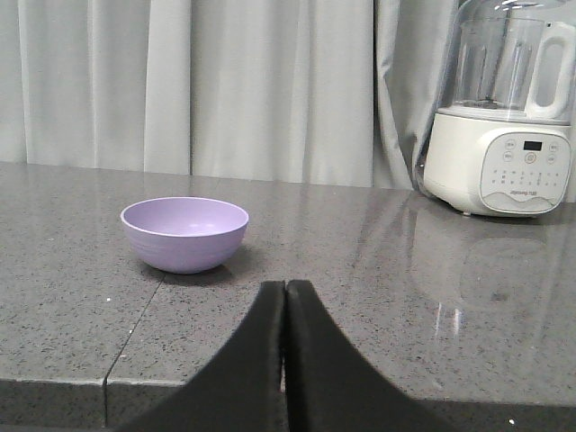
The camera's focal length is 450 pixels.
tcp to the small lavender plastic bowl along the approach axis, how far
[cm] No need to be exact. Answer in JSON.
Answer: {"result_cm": 28}
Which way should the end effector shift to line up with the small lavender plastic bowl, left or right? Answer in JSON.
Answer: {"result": "left"}
